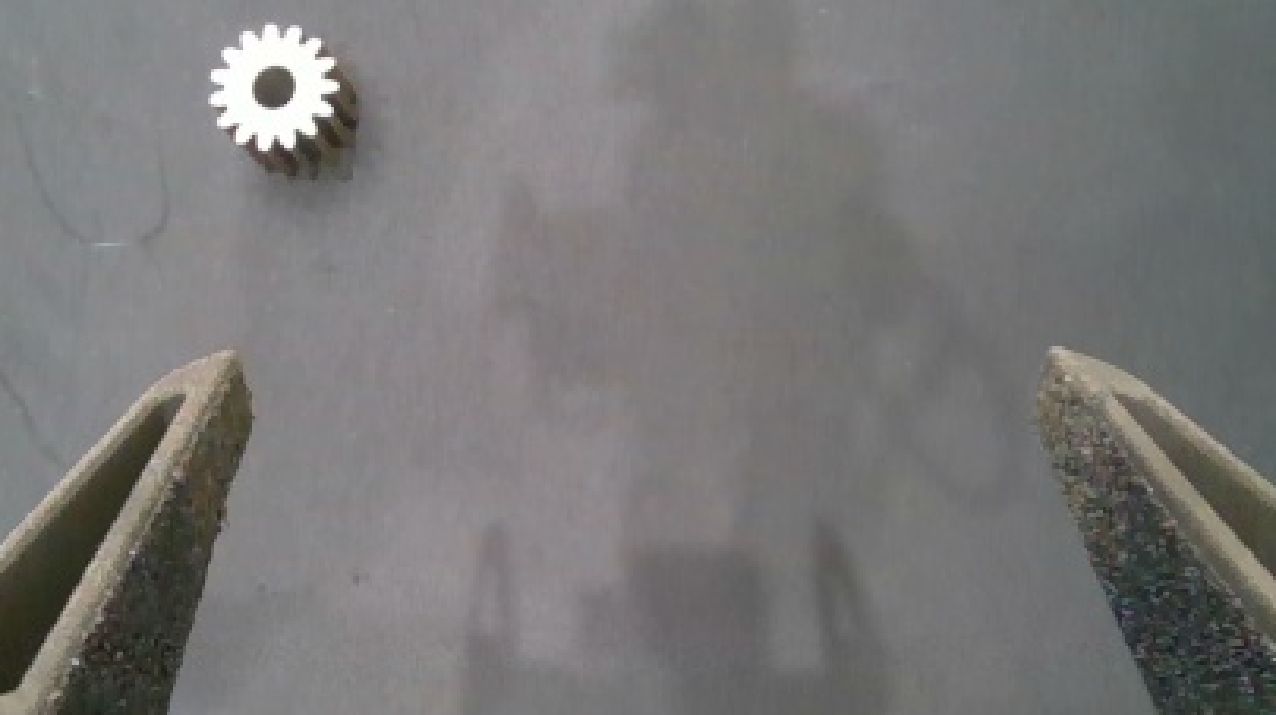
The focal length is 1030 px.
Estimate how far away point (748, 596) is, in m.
0.32
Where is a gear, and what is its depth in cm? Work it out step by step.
Location: (285, 99)
Opposite edges: (245, 146), (332, 59)
Apparent size = sqrt((332 - 245)**2 + (146 - 59)**2) = 123 px
Actual size ~ 3.9 cm
Distance = focal length * actual size / apparent size = 1030 * 3.9 / 123 = 32.7 cm
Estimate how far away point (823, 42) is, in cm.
33.6
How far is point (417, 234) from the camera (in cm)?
34.3
